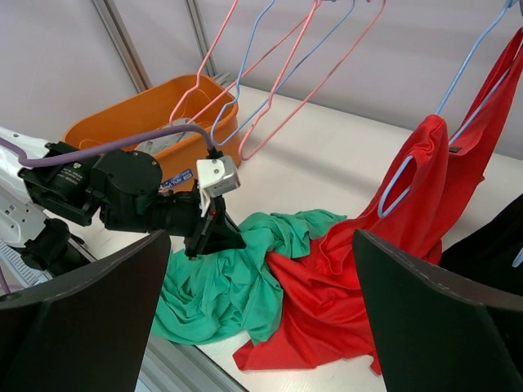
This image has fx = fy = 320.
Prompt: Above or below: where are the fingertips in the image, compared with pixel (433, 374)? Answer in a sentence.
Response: The fingertips appear above pixel (433, 374) in the image.

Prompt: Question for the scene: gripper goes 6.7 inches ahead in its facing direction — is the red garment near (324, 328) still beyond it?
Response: No.

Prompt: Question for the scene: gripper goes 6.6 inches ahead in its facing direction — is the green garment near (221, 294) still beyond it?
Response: No.

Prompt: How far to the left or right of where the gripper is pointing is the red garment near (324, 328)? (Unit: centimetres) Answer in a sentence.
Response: For the fingers to line up with the red garment near (324, 328), the hand should shift 9.9 centimetres right.

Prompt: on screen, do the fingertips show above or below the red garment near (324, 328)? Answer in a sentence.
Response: The fingertips appear above the red garment near (324, 328) in the image.

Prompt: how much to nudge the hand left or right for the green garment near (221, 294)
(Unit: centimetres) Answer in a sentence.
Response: To be in line with the green garment near (221, 294), the fingertips should slide 6.4 centimetres left.

